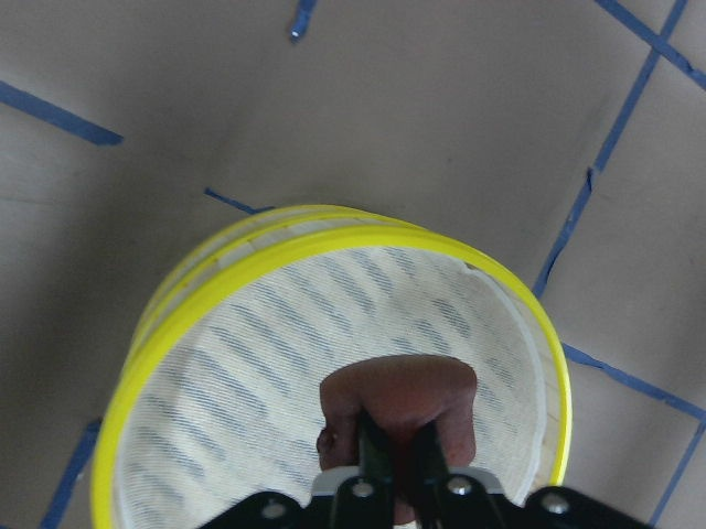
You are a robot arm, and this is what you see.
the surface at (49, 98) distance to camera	0.272 meters
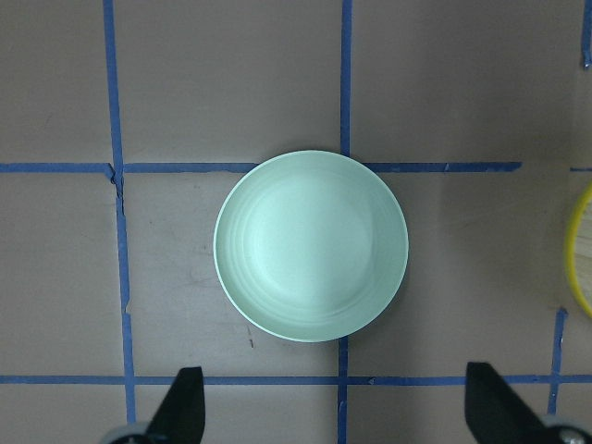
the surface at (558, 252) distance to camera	0.466 meters
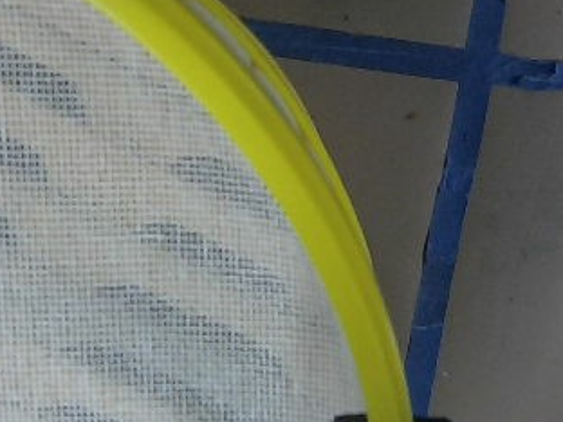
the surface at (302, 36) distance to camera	0.240 meters
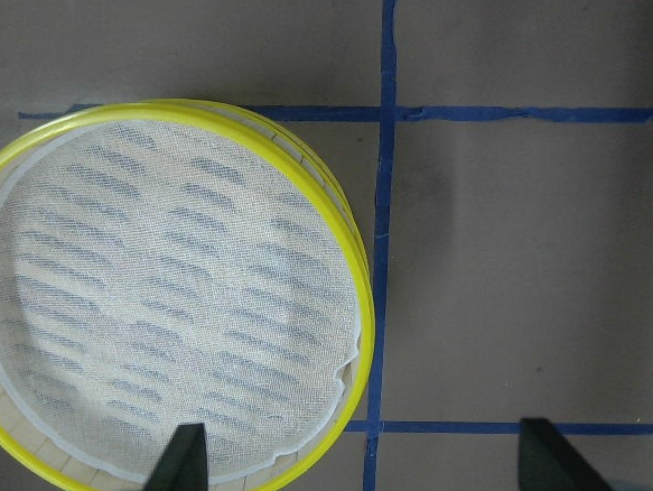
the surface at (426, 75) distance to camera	0.339 meters
